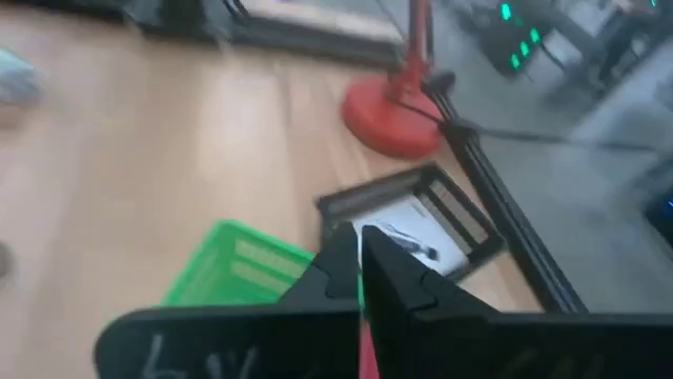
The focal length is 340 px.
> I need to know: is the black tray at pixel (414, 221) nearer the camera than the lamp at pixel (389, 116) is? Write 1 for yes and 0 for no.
1
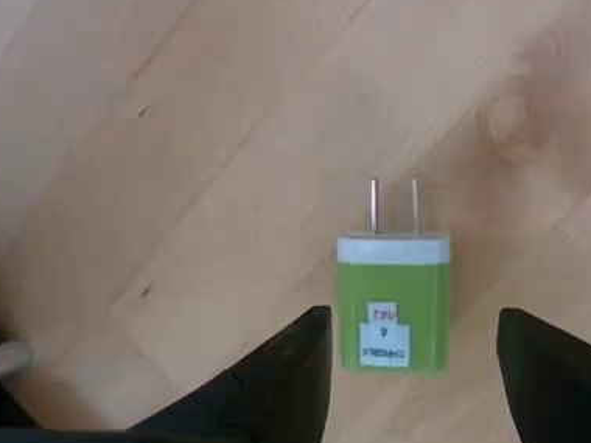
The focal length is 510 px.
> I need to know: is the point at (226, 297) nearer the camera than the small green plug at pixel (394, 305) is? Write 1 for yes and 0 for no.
0
